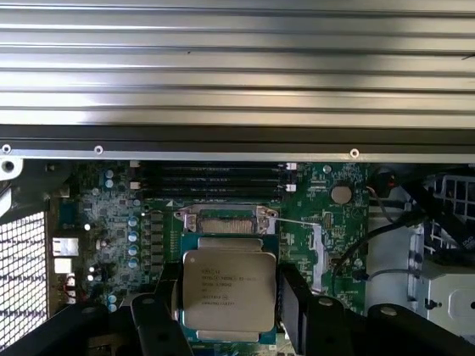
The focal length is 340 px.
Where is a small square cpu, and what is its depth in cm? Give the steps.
Location: (229, 275)
Edge pixels: (229, 237), (229, 341)
Apparent span = 341 - 237 = 104 px
True span ~ 4.3 cm
Depth = focal length * true span / apparent span = 340 * 4.3 / 104 = 14.1 cm
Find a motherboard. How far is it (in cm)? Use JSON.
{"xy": [136, 215], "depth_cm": 33.4}
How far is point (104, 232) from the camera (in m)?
0.335
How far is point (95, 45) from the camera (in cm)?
34.7
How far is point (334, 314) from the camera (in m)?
0.095
